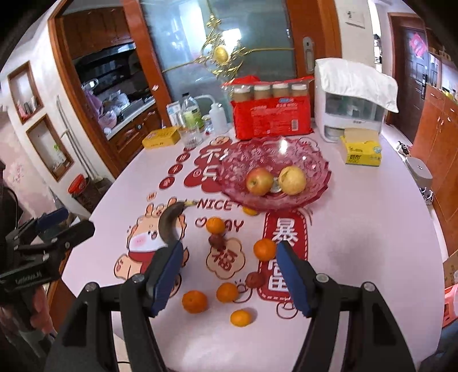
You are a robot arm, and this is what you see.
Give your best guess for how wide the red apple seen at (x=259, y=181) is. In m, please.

I'd put it at 0.063 metres.

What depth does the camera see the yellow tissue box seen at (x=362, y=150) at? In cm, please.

Around 39.6 centimetres.

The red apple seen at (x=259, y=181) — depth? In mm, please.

Roughly 385 millimetres.

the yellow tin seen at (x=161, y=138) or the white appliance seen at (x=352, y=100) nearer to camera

The white appliance sits closer.

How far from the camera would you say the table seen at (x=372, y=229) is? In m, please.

0.294 metres or so.

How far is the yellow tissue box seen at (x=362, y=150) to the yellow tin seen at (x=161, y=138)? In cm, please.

Just about 76.8 centimetres.

